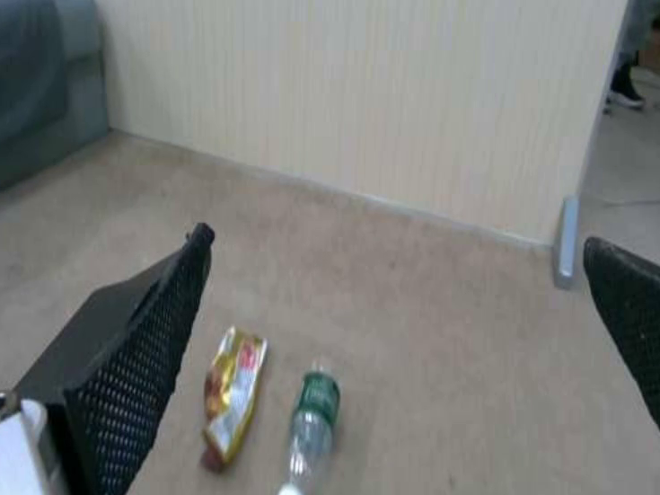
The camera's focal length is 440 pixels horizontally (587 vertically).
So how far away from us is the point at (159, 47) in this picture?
Around 1192 mm.

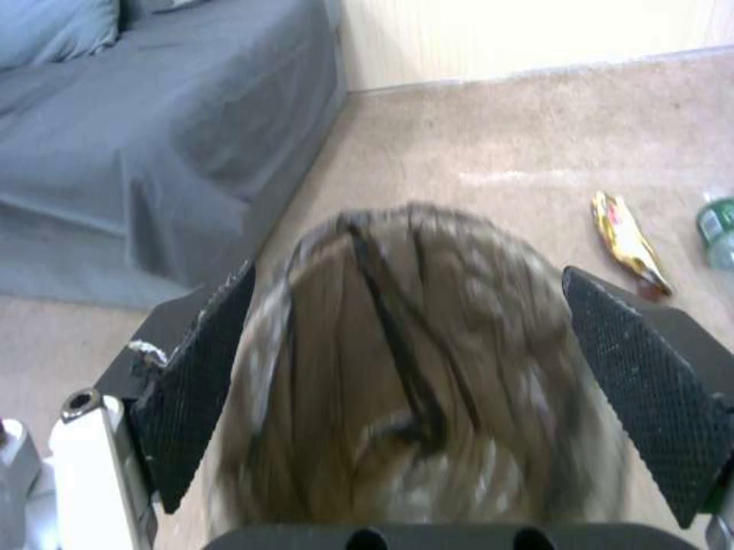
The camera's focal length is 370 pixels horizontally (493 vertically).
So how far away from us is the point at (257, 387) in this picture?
Around 277 mm.

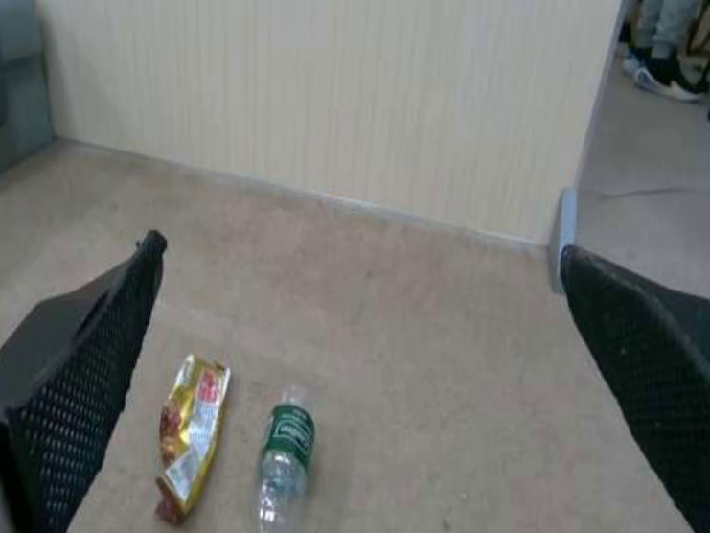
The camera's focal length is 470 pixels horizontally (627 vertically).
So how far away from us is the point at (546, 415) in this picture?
Around 697 mm.

